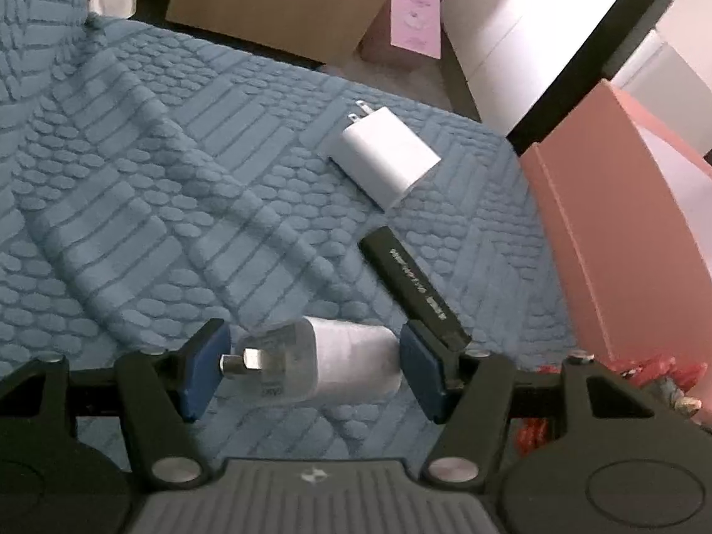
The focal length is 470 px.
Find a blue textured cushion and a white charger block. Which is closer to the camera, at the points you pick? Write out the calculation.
Blue textured cushion: pixel (29, 178), depth: about 20.9 cm
White charger block: pixel (378, 150), depth: about 27.8 cm
Compare the depths: 20.9 < 27.8
Closer: blue textured cushion
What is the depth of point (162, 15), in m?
0.89
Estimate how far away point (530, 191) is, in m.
0.37
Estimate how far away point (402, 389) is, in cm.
22.8
